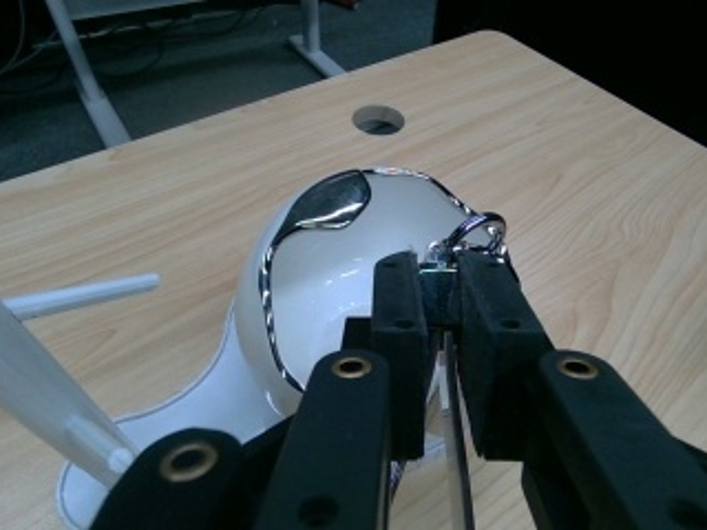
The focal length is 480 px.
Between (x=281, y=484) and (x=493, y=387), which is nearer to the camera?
(x=281, y=484)

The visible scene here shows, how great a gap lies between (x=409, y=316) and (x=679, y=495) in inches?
1.82

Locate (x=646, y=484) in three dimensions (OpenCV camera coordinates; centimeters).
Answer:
(3.1, 2.3, 4.8)

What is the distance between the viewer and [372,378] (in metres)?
0.07

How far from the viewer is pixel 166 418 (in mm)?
265

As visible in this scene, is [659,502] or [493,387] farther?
[493,387]

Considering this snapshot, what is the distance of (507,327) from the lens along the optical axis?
0.08 metres

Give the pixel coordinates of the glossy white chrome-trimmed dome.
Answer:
(330,274)

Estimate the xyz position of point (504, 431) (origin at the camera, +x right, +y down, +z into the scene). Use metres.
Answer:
(0.025, 0.028, 0.078)

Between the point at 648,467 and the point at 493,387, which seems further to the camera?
the point at 493,387

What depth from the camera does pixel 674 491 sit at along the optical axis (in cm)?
4.6

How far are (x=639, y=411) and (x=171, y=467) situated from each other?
0.06m

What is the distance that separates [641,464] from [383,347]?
4.0 centimetres

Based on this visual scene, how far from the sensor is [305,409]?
6.3 cm

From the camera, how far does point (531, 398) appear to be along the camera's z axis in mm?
73

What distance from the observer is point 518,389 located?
0.08m

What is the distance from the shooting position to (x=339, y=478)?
52mm
